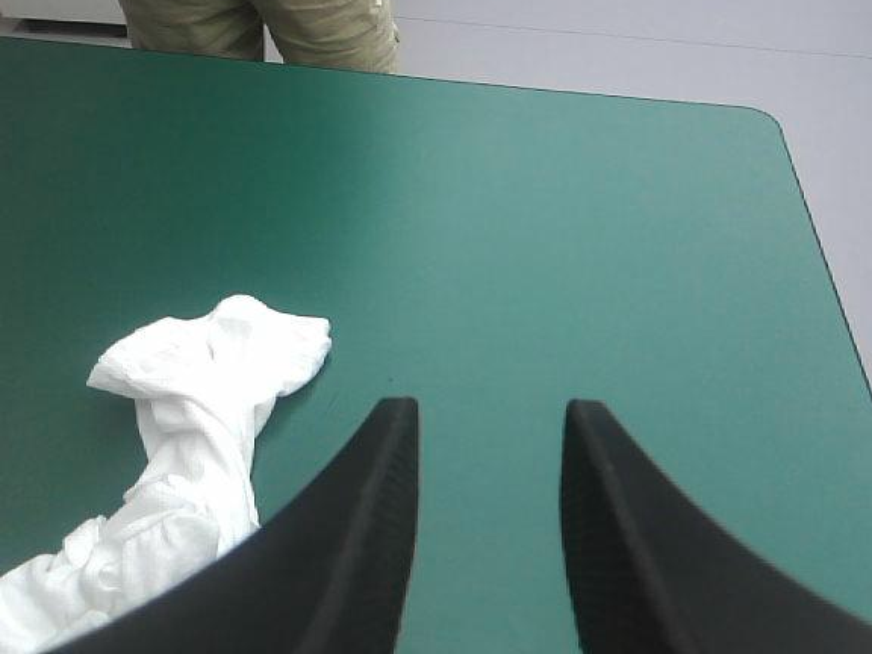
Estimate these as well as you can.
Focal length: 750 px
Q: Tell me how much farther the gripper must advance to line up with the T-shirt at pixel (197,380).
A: Around 11.7 inches forward.
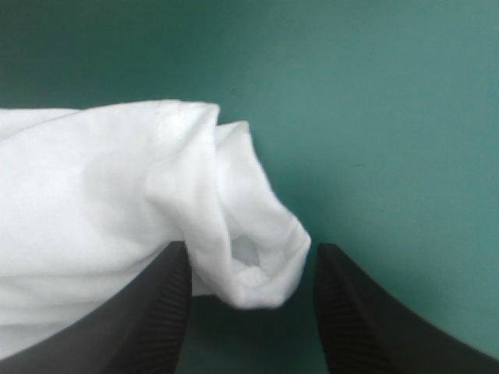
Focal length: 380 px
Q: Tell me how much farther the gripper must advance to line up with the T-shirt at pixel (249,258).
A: Around 0.3 inches forward.
